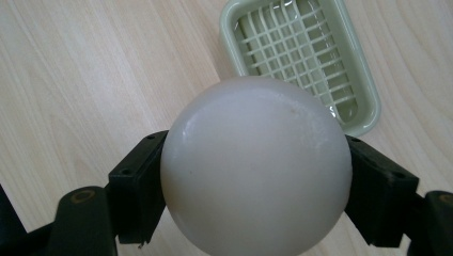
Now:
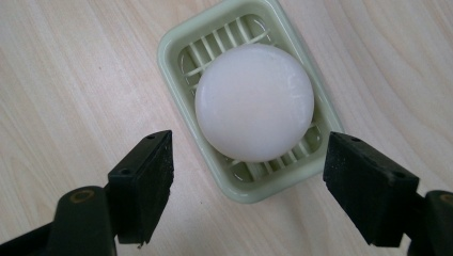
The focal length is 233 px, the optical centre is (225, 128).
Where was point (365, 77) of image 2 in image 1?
[395, 61]
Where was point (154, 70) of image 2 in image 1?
[200, 39]
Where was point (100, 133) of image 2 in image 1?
[143, 96]
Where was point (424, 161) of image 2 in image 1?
[437, 141]
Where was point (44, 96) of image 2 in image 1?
[87, 56]
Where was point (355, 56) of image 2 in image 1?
[388, 41]
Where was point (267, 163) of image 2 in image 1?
hidden
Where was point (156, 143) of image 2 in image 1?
on the gripper
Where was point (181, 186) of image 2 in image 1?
hidden
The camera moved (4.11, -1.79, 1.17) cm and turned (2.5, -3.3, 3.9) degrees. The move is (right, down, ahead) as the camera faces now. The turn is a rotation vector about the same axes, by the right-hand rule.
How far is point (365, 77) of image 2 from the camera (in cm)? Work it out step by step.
Match in image 1: (395, 61)
Lens distortion: small
Corrected for the turn = (395, 61) rotated by (-2.5, 3.3, -3.9) degrees = (409, 57)
Parallax in x = 409 - 365 = 44 px
Pixels from centre = 409 - 225 = 184 px
Depth = (focal length * move right - pixels from centre * move ahead) / parallax = (233 * 4.11 - 184 * 1.17) / 44 = (957.63 - 215.28) / 44 = 742.35 / 44 = 16.9 cm
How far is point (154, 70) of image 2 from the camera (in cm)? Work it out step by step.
Match in image 1: (200, 39)
Lens distortion: small
Corrected for the turn = (200, 39) rotated by (-2.5, 3.3, -3.9) degrees = (208, 52)
Parallax in x = 208 - 154 = 54 px
Pixels from centre = 208 - 225 = -17 px
Depth = (focal length * move right - pixels from centre * move ahead) / parallax = (233 * 4.11 - (-17) * 1.17) / 54 = (957.63 - (-19.89)) / 54 = 977.52 / 54 = 18.1 cm
